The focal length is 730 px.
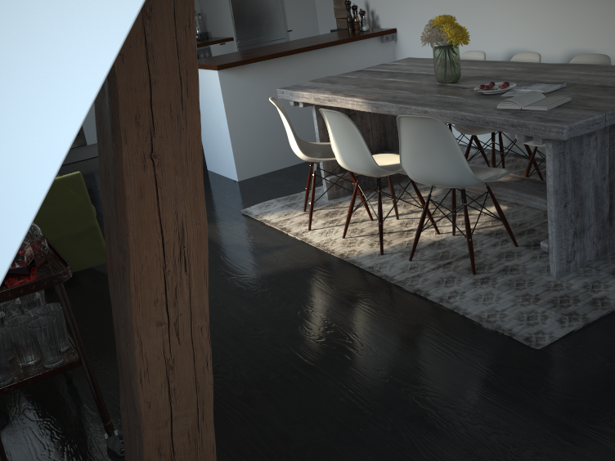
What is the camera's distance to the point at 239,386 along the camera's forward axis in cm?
285

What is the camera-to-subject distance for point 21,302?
2669 mm

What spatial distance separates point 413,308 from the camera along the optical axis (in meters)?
3.25

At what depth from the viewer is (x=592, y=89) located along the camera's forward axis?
334 cm

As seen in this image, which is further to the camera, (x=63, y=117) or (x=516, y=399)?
(x=516, y=399)

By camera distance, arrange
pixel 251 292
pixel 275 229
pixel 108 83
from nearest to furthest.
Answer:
pixel 108 83 → pixel 251 292 → pixel 275 229

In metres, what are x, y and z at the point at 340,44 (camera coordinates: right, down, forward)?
(0.27, -1.51, 5.90)

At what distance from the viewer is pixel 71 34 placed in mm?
646

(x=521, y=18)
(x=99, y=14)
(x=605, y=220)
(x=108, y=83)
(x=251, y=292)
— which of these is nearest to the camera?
(x=99, y=14)

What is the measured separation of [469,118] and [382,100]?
687 mm

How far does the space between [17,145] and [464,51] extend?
5.24 metres

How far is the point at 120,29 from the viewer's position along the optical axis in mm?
667

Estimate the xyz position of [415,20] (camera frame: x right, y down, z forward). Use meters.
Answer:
(0.88, -1.71, 5.91)

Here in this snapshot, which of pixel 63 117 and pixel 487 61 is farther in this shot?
pixel 487 61

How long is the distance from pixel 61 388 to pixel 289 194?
2.52 metres

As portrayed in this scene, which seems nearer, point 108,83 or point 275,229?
point 108,83

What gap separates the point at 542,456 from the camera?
2.20 m

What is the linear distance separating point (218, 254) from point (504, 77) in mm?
1900

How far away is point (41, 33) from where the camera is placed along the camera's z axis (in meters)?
0.63

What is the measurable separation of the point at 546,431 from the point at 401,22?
175 inches

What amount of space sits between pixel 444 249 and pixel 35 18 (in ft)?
11.0

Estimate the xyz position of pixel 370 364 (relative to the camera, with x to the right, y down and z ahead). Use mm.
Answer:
(247, 531, 2853)

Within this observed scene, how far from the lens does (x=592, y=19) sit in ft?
14.7
